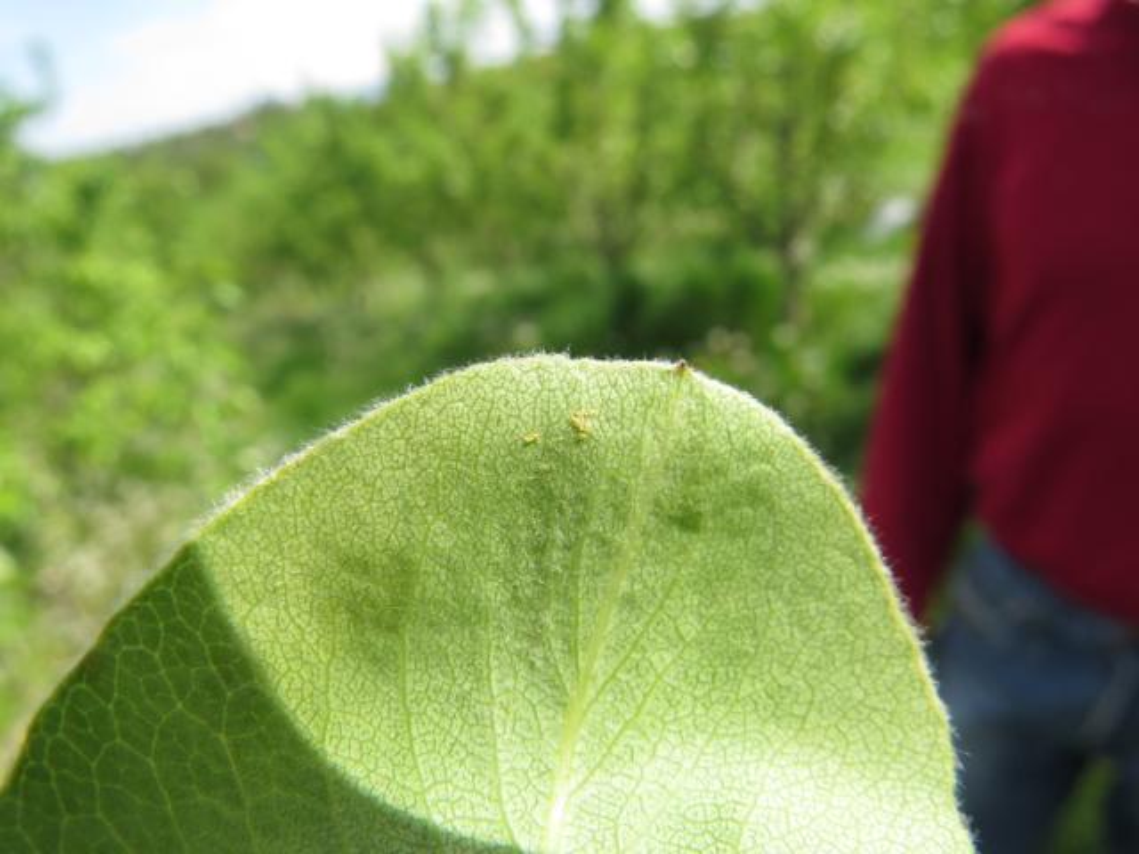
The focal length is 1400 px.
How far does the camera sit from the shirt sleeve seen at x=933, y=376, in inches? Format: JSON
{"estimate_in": 52.6}
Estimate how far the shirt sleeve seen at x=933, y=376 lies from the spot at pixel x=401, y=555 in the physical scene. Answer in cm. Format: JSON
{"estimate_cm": 85.2}
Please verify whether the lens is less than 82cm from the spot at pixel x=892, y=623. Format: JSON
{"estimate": true}
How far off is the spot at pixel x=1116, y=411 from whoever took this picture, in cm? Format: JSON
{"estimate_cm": 116.7}
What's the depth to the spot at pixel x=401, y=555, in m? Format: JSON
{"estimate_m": 0.602}
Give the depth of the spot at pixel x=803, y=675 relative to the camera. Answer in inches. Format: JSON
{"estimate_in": 23.9}
